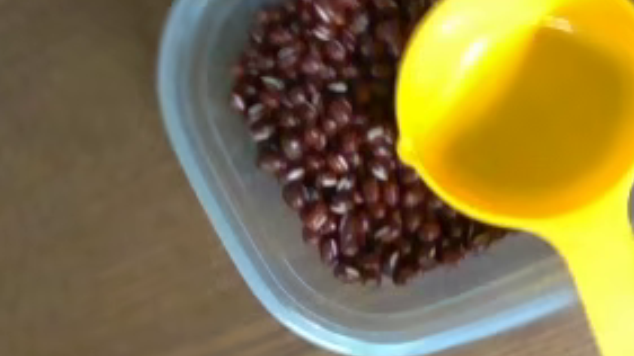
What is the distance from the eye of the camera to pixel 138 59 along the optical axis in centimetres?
27.1

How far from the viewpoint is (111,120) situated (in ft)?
0.911

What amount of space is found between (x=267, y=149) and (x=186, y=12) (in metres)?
0.045

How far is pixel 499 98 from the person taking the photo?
190 millimetres

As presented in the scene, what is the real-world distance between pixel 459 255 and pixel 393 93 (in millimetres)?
51

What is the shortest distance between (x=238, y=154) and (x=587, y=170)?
9.2 cm

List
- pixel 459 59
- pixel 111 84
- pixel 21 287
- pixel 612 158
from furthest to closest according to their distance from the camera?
pixel 21 287, pixel 111 84, pixel 459 59, pixel 612 158

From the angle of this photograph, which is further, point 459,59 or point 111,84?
point 111,84

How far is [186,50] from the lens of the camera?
7.39 inches

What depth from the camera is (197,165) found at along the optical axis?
19.3 centimetres

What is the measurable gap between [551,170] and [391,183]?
0.049 metres

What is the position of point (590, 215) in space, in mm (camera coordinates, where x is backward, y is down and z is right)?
(-168, 9, 64)

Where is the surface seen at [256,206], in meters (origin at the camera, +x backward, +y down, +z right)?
(-0.200, 0.008, -0.016)

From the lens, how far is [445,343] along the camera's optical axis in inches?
7.26

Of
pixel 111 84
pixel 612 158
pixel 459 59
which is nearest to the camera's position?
pixel 612 158

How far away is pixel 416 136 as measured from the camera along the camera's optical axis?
0.188 meters

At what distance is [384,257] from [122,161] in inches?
4.64

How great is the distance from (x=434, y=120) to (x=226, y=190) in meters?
0.057

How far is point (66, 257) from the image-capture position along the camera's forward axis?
29.2 cm

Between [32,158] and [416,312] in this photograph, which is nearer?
[416,312]

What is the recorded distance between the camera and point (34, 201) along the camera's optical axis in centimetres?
29.1

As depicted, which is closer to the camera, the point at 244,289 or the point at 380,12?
the point at 380,12

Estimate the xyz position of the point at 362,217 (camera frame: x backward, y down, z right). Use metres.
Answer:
(-0.211, 0.011, 0.013)
